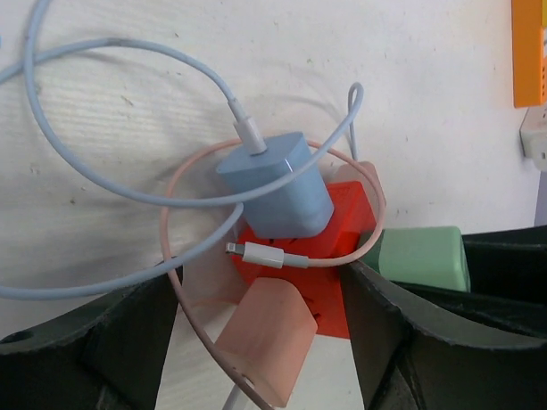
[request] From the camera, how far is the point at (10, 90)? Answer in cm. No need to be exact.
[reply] It's 13 centimetres away.
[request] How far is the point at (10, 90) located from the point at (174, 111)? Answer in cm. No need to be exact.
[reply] About 6 centimetres, straight-line.
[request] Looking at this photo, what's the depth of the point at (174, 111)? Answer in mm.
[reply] 170 millimetres.
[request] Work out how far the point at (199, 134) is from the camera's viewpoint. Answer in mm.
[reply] 179 millimetres or so.
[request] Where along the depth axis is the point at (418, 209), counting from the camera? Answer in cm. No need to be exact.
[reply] The depth is 33 centimetres.
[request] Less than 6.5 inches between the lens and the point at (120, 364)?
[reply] yes
